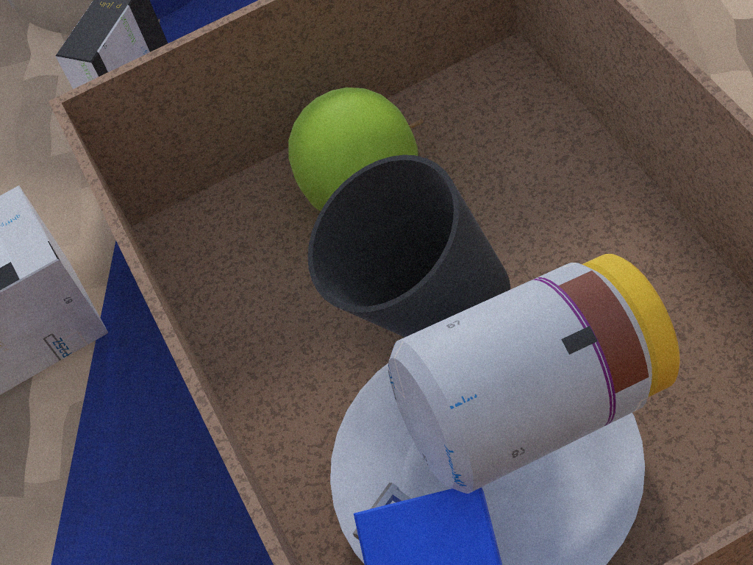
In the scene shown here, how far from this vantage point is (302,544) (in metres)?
0.617

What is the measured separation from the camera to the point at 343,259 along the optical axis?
2.034ft

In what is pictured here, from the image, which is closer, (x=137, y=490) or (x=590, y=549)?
(x=590, y=549)

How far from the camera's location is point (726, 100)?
23.04 inches

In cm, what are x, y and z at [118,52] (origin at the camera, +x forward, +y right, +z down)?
(74.4, -16.2, -14.5)

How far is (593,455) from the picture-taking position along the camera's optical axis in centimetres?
60.8

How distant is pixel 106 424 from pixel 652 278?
32.4cm

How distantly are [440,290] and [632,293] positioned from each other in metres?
0.093

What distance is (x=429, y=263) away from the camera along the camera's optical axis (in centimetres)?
65.9

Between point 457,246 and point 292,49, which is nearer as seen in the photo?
point 457,246

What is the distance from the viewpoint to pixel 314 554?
2.011ft

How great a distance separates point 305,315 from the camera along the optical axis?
2.286 feet

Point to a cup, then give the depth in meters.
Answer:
(401, 246), 0.645 meters

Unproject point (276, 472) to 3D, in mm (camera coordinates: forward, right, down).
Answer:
(643, -55, 103)

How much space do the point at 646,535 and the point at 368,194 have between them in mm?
223

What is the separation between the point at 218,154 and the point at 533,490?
295 mm

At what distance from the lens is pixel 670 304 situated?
66.1 cm
